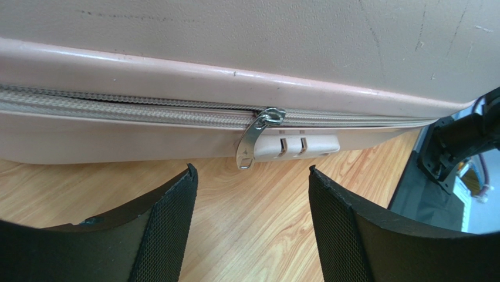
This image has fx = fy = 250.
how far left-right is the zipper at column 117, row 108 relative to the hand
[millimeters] Estimate: 48 mm left.
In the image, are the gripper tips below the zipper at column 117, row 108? Yes.
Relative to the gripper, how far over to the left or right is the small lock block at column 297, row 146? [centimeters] Estimate: 2.9 cm right.
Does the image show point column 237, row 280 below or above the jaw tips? Point column 237, row 280 appears below the jaw tips in the image.
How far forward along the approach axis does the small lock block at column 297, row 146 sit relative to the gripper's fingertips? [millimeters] 24 mm ahead.
